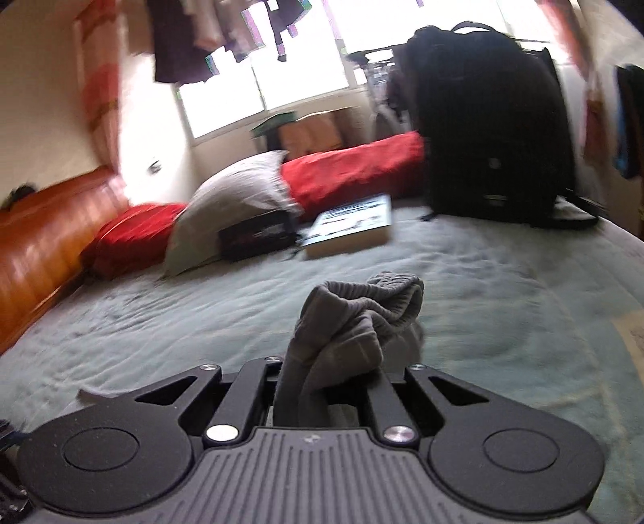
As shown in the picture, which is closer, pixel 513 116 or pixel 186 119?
pixel 513 116

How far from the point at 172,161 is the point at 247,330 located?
241.0cm

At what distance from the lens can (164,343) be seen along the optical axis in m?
0.449

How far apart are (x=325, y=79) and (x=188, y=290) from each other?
228.3 cm

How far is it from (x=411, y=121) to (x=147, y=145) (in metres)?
1.958

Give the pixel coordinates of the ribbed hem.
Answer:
(362,313)

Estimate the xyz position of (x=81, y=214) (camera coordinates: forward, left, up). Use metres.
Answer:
(1.243, 1.244, 0.335)

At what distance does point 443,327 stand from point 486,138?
0.427 m

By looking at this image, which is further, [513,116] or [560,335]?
[513,116]

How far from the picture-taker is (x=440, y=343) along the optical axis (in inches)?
11.14

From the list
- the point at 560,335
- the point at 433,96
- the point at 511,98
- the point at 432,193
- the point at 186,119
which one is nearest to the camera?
the point at 560,335

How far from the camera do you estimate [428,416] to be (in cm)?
6.7

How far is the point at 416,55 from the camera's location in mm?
532

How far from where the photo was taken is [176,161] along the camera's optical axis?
7.641 feet

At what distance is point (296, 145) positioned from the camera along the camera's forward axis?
180.0cm

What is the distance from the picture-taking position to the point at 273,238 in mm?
712

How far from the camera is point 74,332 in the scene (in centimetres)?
62.1

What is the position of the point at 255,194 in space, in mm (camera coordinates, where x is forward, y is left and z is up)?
(801, 156, 229)
